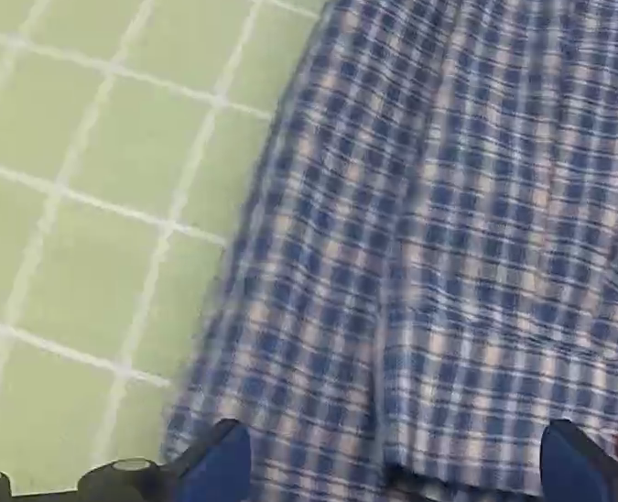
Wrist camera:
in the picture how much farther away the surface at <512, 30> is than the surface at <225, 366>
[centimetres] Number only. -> 4.1
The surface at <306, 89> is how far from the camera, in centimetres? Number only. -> 19.7
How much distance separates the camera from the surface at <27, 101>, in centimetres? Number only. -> 19.4
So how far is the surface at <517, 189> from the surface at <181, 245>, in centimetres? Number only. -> 9.6
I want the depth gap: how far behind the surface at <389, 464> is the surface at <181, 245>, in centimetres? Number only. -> 3.0
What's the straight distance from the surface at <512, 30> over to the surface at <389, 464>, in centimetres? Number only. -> 14.0
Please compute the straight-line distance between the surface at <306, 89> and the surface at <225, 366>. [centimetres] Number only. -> 8.4
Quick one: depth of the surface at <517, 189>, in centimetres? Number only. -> 18.5
